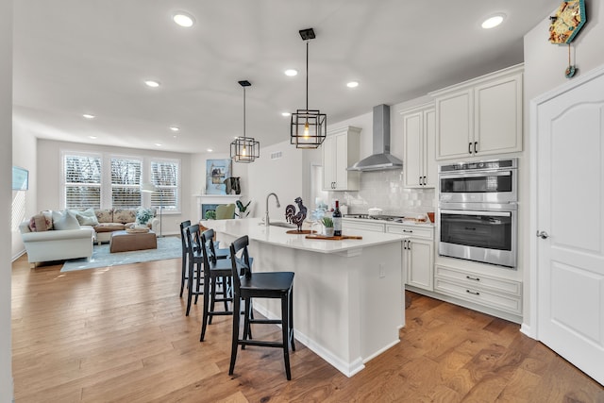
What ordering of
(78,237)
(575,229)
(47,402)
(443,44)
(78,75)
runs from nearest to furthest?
(47,402), (575,229), (443,44), (78,75), (78,237)

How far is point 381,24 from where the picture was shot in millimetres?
2371

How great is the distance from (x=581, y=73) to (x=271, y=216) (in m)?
6.52

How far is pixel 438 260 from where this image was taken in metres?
3.34

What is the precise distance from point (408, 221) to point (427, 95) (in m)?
1.73

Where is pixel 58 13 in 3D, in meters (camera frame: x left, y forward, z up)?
(1.97, 2.23, 1.53)

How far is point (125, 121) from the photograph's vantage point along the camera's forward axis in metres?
5.38

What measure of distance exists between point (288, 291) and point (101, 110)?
489 centimetres

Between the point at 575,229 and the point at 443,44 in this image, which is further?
the point at 443,44

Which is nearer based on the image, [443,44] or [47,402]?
[47,402]

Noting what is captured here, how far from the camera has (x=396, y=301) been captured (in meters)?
2.40

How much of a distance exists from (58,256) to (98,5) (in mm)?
4661

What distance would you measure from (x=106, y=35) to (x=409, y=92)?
11.8ft

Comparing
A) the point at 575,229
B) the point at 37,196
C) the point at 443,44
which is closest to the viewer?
the point at 575,229

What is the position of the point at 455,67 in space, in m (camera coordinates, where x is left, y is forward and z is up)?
(-1.75, 3.13, 1.53)

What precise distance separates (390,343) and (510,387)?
0.81 metres

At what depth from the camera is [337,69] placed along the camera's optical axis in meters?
3.19

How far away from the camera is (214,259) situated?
8.32 ft

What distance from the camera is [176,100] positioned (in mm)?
4262

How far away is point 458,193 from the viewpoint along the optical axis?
3.14 m

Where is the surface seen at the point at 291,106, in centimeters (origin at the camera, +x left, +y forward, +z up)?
(18, 452, 157)

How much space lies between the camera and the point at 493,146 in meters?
2.84

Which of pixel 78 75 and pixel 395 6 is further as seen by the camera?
pixel 78 75
